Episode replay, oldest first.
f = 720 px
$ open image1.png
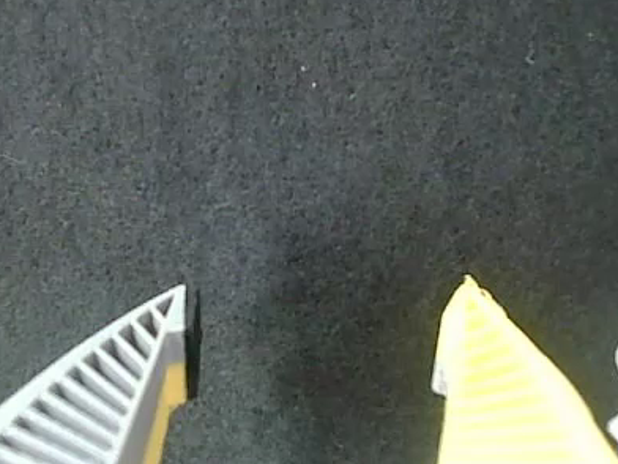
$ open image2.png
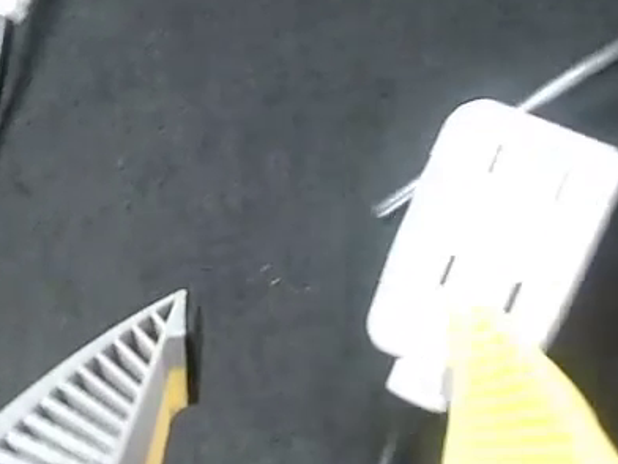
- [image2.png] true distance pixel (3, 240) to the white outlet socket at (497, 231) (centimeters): 13.2
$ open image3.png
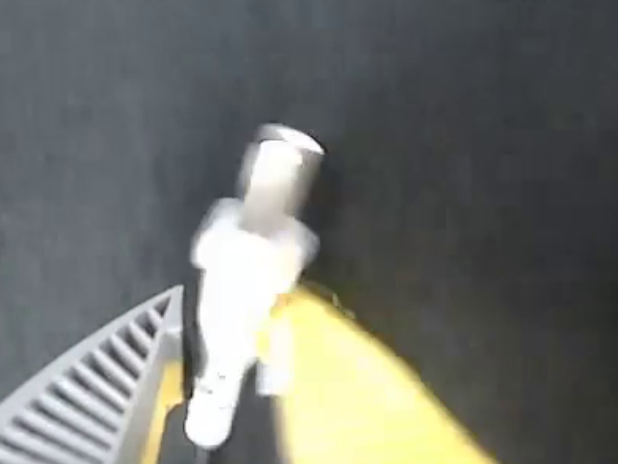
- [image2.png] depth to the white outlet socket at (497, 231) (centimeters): 13.2
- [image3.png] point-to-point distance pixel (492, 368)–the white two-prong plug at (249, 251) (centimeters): 4.8
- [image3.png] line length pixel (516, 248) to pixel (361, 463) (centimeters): 4.5
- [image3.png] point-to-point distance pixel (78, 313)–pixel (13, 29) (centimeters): 4.7
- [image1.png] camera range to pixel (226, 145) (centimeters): 14.6
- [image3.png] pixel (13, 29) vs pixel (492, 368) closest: pixel (13, 29)
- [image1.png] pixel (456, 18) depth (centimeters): 13.9
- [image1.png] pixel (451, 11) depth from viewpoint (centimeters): 13.9
